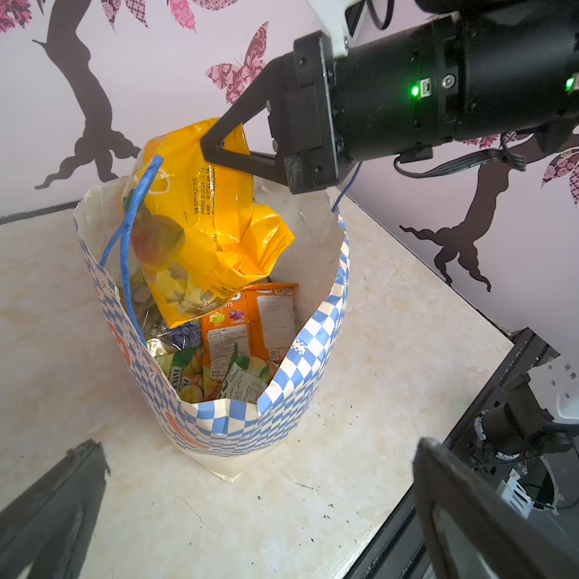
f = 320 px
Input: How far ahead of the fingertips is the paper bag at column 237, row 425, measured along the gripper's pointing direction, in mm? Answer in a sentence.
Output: Looking down the gripper's axis, the fingertips are behind the paper bag at column 237, row 425 by 91 millimeters.
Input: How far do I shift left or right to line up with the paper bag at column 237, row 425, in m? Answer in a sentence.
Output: Lining my fingers up with the paper bag at column 237, row 425 takes a sideways move of 0.011 meters left.
